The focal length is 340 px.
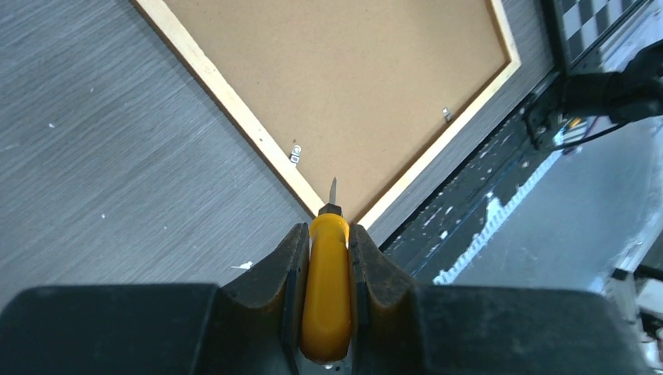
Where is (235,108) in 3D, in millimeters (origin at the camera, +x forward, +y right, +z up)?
(282, -80, 68)

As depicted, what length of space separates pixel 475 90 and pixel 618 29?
327 millimetres

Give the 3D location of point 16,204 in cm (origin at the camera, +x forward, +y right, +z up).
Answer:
(23.4, -22.1, -1.0)

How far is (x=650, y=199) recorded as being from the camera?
0.76m

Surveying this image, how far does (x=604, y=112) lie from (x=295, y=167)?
443 millimetres

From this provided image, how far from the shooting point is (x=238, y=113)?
0.28m

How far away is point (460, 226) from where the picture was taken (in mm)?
462

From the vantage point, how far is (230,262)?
0.32 metres

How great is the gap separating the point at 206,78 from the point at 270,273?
0.741ft

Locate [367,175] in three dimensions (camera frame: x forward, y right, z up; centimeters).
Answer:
(37.0, 4.0, 1.6)

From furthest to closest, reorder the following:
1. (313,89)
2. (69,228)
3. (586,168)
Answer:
(586,168)
(313,89)
(69,228)

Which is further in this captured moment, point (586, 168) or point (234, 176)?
point (586, 168)

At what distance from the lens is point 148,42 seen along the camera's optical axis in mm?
253

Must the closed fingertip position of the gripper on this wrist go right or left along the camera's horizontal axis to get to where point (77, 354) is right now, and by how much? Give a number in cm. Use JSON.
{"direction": "left", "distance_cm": 2.0}

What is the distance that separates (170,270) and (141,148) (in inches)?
4.22

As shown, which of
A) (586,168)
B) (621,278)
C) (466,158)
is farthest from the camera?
(621,278)

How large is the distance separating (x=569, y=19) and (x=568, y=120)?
0.481ft

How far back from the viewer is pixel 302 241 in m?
0.12

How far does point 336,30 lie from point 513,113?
0.30 meters

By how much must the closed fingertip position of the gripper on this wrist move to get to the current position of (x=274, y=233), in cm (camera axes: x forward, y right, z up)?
(18.4, -5.3, -2.6)

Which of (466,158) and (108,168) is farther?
(466,158)

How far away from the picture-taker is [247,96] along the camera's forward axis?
0.949 feet

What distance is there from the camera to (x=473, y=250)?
1.590ft

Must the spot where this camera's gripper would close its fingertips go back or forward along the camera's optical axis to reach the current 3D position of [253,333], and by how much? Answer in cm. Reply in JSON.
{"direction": "back", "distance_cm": 9.9}

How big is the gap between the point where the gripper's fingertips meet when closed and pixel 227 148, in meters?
0.18

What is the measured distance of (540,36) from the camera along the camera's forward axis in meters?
0.47
